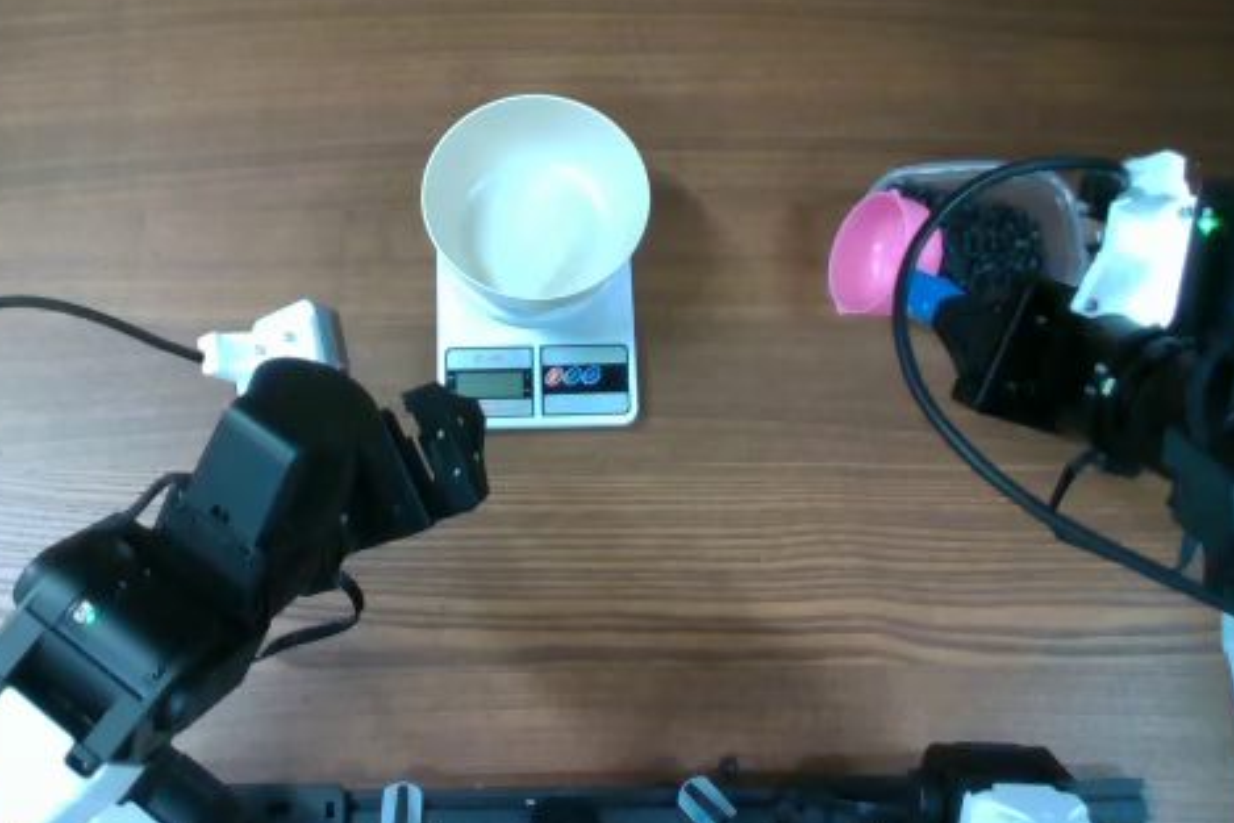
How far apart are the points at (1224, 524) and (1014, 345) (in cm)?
15.0
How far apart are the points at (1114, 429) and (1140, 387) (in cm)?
2.3
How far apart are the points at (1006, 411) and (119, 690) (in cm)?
39.9
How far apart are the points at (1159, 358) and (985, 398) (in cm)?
7.3
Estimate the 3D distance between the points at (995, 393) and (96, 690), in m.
0.40
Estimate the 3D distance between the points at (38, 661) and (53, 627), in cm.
1.3
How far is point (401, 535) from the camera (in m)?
0.61
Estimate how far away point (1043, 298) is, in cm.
53.6
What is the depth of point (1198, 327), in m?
0.46
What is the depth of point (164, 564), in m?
0.50
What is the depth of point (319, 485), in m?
0.49
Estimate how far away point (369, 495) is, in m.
0.60
